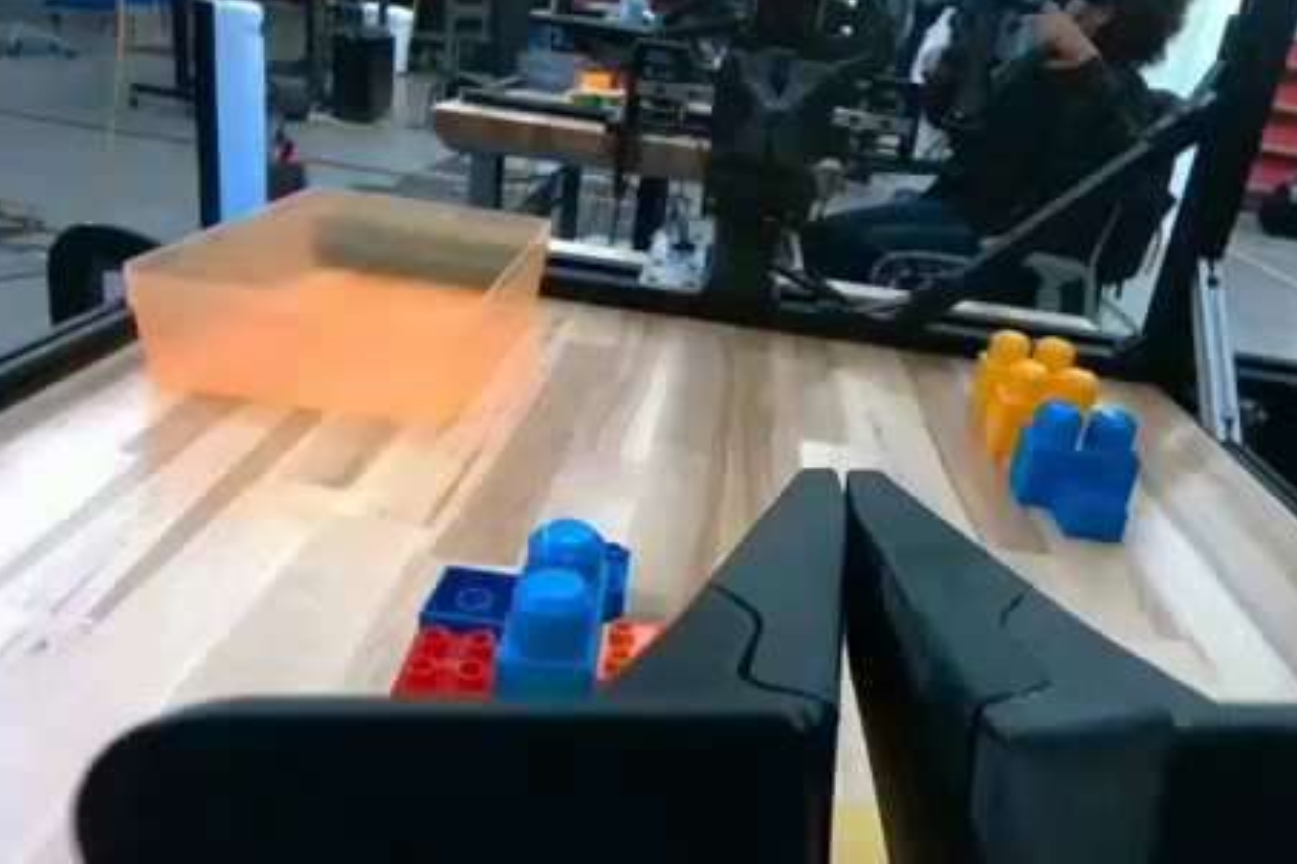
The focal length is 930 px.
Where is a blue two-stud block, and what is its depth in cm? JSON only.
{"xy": [1074, 475], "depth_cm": 52.5}
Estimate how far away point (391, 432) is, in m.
0.508
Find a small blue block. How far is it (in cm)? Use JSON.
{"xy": [549, 632], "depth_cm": 29.9}
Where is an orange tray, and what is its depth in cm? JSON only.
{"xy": [397, 265], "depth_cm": 74.4}
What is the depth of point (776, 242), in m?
0.747
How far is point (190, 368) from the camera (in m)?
0.501
